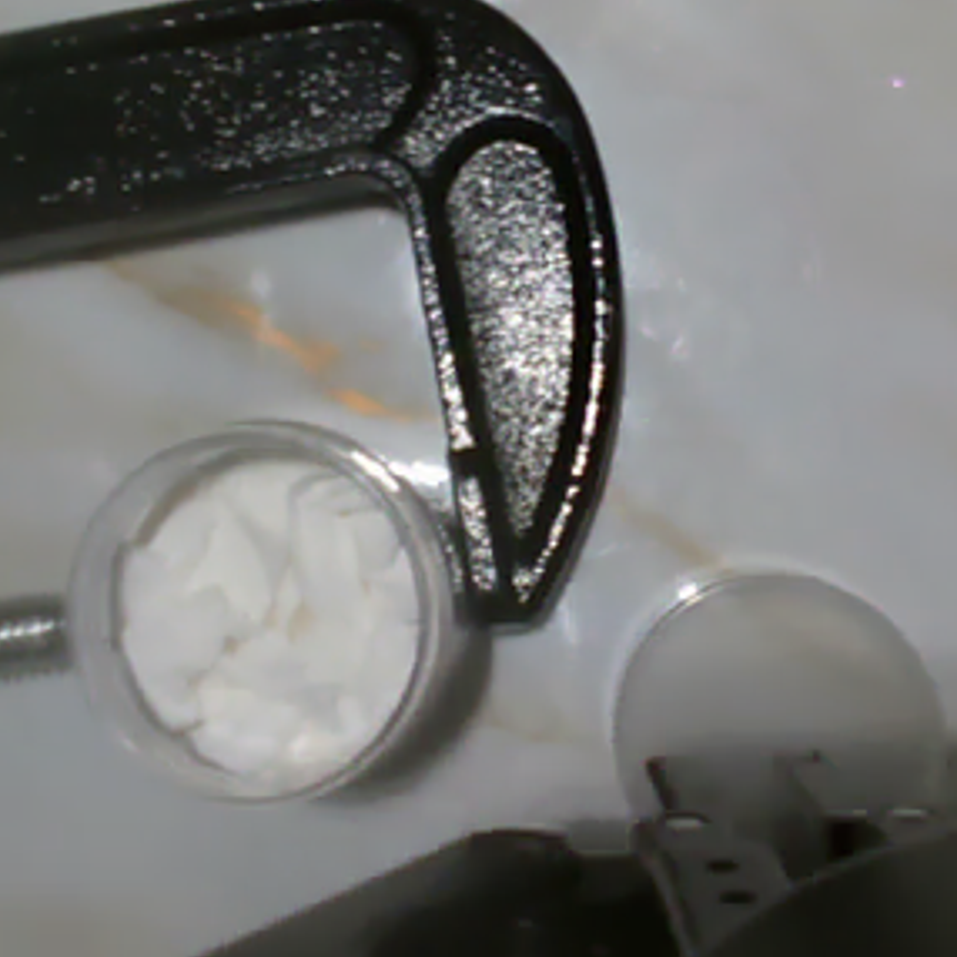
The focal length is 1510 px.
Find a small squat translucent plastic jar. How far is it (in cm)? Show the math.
Pixel: (192, 463)
Opposite edges: (129, 475), (399, 745)
Span in pixels = √((399 - 129)² + (745 - 475)²) = 382 px
Real span ≈ 6.6 cm
Distance = focal length · real span / span in pixels = 1510 · 6.6 / 382 = 26.1 cm
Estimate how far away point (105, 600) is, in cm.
26.5
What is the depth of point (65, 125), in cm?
32.0
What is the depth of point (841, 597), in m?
0.318
